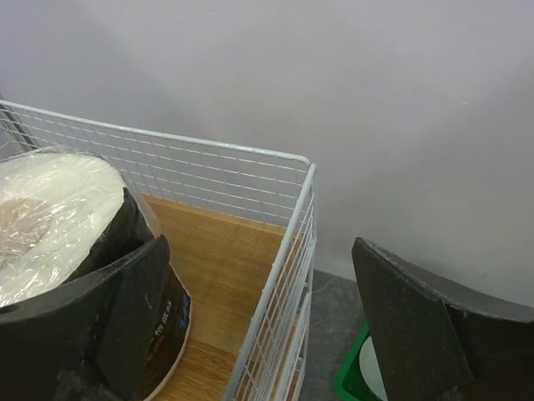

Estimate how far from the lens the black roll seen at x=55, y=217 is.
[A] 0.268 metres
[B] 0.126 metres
[B]
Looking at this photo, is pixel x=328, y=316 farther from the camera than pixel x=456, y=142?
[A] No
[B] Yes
[B]
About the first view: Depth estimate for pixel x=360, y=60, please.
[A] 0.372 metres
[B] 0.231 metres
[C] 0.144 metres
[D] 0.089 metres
[A]
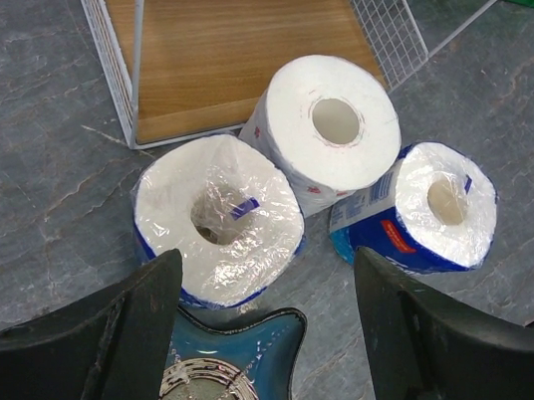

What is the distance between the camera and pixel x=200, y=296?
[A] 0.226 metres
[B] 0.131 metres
[A]
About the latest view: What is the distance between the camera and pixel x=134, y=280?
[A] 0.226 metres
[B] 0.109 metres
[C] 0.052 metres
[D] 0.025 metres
[B]
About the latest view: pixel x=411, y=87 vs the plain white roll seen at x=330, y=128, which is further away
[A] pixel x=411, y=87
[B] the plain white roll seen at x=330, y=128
[A]
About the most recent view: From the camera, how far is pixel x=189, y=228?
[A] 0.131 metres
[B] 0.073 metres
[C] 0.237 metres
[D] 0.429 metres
[C]
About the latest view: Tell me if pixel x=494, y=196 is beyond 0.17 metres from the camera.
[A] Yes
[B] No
[A]
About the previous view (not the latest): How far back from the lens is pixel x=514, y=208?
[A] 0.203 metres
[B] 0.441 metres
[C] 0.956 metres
[B]
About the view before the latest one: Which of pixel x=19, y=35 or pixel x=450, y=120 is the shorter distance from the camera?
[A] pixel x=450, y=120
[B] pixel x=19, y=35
[A]
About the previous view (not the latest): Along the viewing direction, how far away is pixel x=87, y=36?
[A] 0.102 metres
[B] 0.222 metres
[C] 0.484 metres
[C]
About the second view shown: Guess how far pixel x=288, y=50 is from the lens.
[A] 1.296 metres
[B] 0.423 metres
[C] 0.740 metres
[B]
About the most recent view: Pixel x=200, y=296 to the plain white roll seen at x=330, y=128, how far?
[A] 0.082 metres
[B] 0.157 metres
[B]
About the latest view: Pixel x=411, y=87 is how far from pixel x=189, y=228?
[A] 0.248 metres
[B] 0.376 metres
[B]
